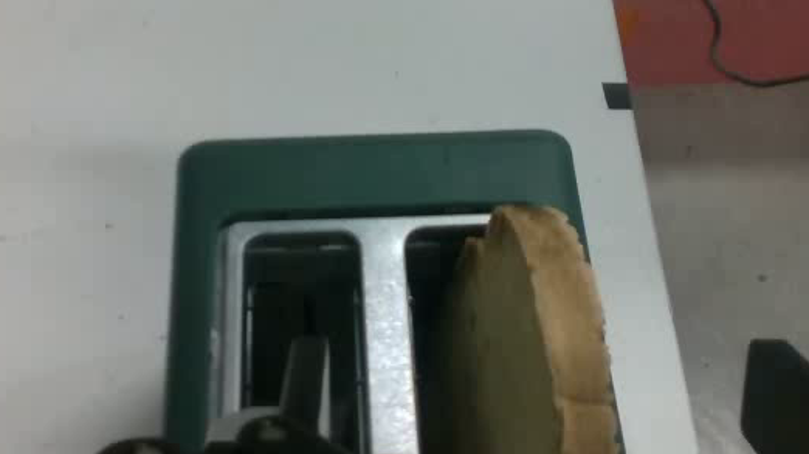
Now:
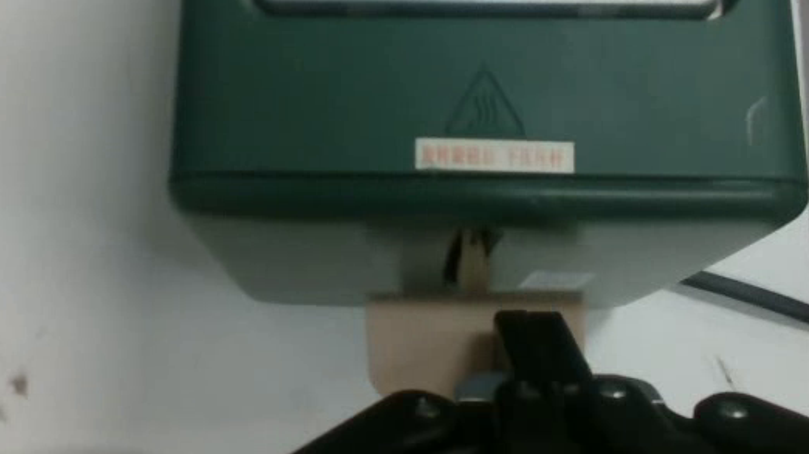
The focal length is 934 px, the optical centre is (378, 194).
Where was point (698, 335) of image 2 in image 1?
out of view
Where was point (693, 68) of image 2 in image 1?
out of view
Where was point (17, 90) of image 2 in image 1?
out of view
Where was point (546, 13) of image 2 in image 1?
out of view
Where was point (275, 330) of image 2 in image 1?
out of view
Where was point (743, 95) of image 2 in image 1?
out of view
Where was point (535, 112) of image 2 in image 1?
out of view
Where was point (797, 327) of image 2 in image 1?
out of view
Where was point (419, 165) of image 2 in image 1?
out of view
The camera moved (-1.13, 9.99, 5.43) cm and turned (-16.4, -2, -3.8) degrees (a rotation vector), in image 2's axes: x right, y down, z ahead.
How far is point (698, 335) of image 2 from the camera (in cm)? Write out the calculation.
Match in image 1: out of view, so can't triangulate
Depth by eye ≈ 33.2 cm
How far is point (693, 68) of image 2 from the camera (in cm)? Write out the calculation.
Match in image 1: out of view, so can't triangulate
Depth by eye ≈ 18.0 cm
